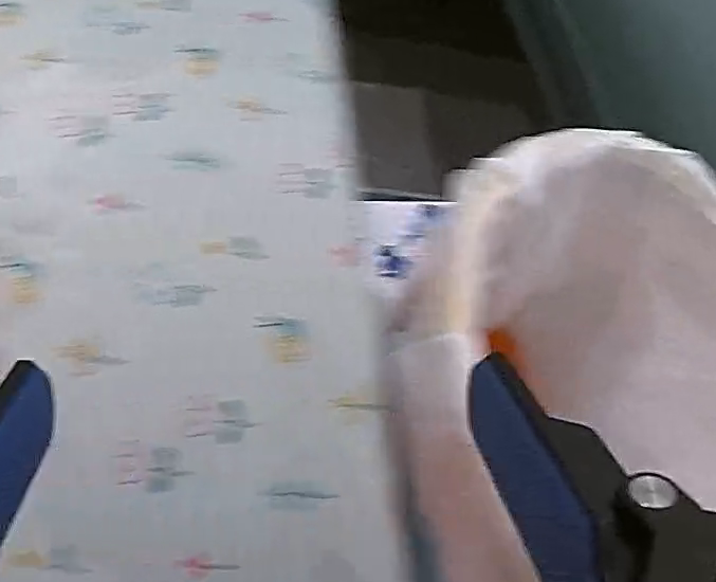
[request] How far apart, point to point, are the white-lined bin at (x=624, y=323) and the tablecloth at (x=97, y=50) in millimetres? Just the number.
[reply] 366
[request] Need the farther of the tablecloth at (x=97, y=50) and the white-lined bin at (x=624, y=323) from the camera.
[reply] white-lined bin
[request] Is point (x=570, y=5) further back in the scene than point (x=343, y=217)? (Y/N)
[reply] Y
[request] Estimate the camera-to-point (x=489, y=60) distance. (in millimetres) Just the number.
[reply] 1080
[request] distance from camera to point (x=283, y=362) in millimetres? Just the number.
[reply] 236
